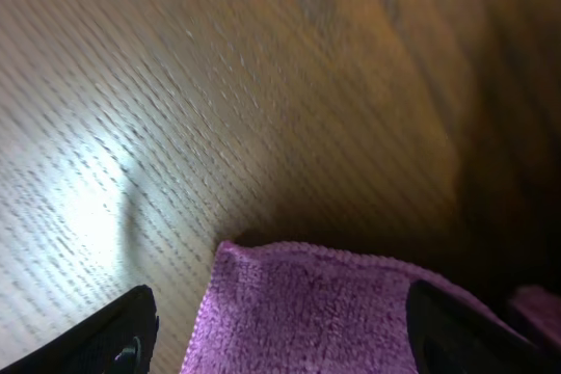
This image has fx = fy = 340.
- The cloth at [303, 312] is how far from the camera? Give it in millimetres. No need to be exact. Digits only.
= 114
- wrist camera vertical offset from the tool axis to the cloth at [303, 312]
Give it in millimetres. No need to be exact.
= down by 16
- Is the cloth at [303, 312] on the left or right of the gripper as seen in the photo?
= right
